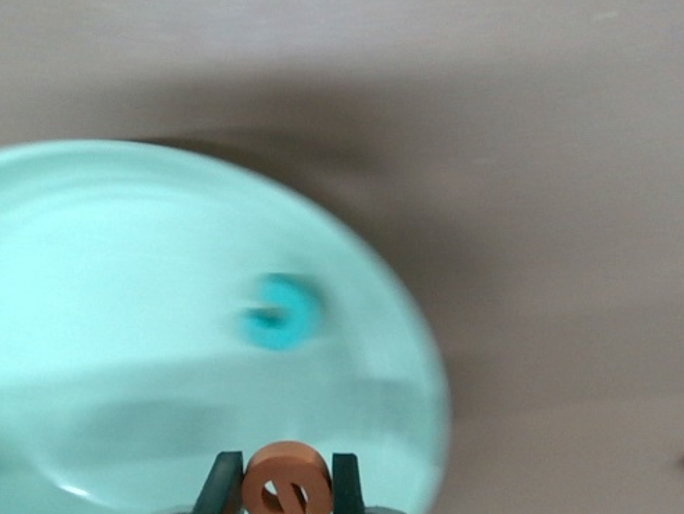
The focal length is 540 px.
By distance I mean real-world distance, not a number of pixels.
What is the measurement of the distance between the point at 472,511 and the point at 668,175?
0.15 meters

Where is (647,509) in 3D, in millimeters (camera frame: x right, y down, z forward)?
(131, 108, 230)

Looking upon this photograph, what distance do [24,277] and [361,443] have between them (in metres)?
0.13

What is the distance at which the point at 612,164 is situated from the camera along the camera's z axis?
176mm

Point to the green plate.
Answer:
[39,289]

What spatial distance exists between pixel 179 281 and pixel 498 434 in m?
0.14

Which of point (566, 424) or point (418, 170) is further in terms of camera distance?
point (566, 424)

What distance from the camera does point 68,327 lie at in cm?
17.3

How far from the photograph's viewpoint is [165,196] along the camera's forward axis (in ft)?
0.50

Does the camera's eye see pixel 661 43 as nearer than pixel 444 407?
Yes

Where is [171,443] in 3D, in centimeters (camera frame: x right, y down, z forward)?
(-6.3, 6.9, 19.2)

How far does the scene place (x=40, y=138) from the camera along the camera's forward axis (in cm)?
15.9

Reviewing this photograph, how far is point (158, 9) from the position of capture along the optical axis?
150mm

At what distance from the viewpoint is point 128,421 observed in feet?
0.62

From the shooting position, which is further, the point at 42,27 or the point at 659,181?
the point at 659,181

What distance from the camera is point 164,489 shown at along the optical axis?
0.20 metres

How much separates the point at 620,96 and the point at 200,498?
167 mm

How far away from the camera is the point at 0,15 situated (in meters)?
0.15
